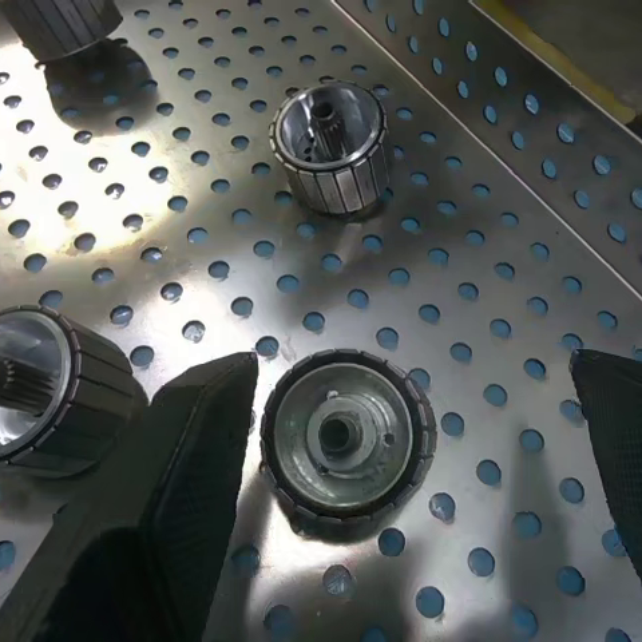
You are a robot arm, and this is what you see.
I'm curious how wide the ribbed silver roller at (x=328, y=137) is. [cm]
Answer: About 3.2 centimetres
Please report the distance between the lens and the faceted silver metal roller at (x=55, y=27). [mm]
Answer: About 183 millimetres
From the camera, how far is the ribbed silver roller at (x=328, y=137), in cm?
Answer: About 14.9 centimetres
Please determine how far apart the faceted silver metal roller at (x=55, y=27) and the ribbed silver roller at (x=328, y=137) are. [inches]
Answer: About 4.7 inches
